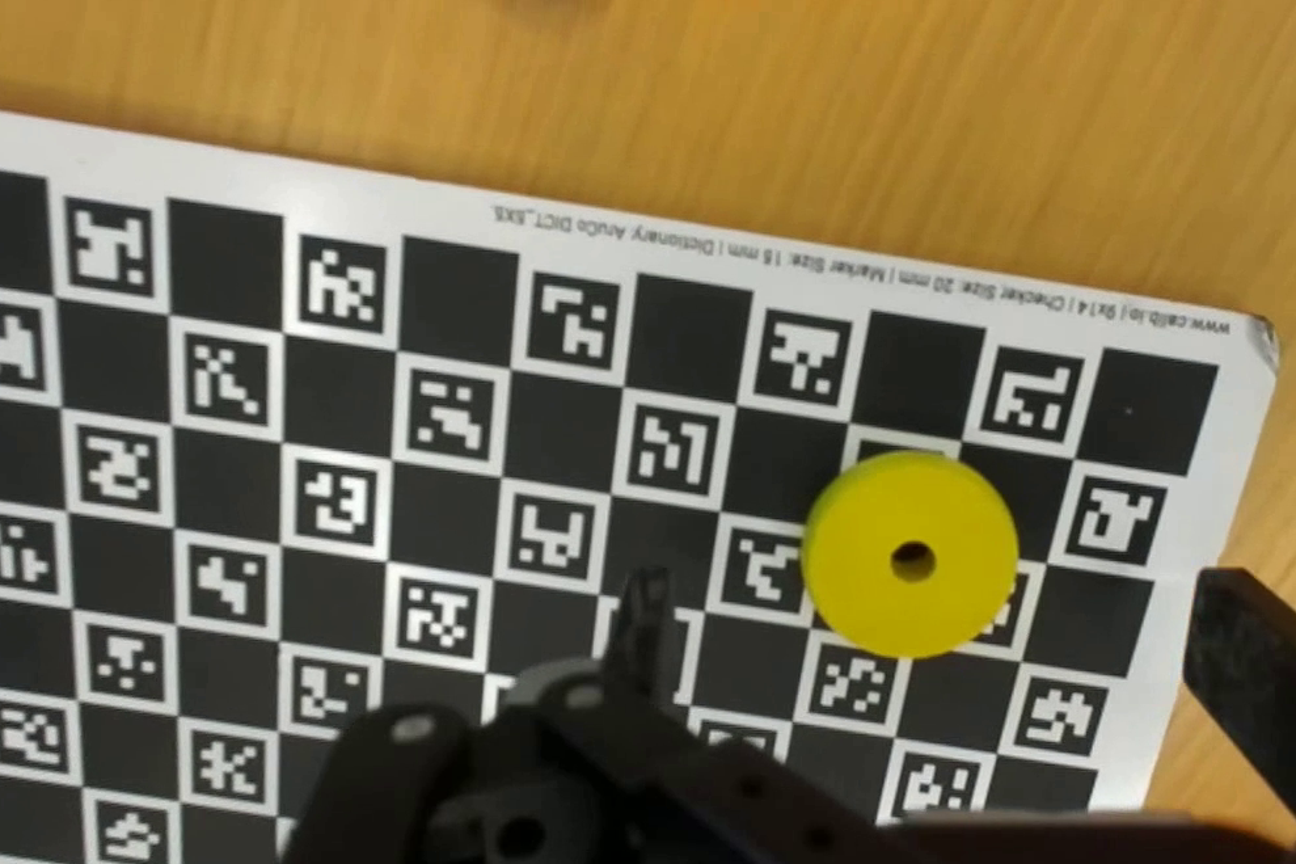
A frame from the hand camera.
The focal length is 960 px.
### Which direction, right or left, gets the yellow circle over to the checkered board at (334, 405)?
left

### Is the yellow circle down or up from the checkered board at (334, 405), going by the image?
down

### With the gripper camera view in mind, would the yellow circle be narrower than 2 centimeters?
no

